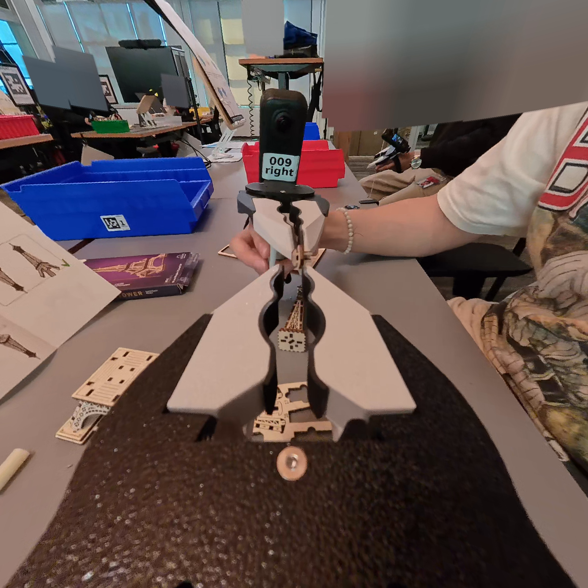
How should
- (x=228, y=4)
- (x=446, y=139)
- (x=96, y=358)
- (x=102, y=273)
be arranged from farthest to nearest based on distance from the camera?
(x=228, y=4), (x=446, y=139), (x=102, y=273), (x=96, y=358)

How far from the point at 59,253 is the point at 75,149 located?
3.767m

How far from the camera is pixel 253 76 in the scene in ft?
7.999

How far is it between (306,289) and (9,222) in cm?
34.2

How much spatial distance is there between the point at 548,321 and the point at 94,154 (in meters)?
3.744

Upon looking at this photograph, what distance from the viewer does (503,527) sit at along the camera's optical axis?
0.147 feet

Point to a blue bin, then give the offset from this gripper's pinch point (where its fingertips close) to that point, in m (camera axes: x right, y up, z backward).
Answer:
(111, 197), offset (-0.311, 0.151, -0.269)

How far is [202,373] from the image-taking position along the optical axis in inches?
2.87

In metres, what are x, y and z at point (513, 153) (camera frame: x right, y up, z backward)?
(0.249, 0.159, -0.280)

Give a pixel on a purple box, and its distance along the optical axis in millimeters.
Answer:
[143, 273], 343 millimeters

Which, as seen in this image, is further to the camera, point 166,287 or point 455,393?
point 166,287

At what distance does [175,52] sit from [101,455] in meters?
4.074

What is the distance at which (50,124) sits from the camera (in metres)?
2.704

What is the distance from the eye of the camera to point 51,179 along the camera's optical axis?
0.490 m

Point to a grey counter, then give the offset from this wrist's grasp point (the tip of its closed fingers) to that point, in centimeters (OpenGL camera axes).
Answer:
(397,286), offset (14.3, -0.4, -18.7)

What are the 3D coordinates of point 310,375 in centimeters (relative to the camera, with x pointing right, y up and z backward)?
(0.5, -2.4, -7.3)

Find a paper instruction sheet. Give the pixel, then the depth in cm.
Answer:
(38,286), 26.3 cm

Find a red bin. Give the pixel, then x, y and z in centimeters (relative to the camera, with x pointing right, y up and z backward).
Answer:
[321,168], at (7.8, 35.6, -70.2)

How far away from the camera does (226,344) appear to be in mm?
83

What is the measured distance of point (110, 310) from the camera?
31.0cm

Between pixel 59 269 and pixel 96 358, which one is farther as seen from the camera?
pixel 59 269

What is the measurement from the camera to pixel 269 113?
0.231 meters
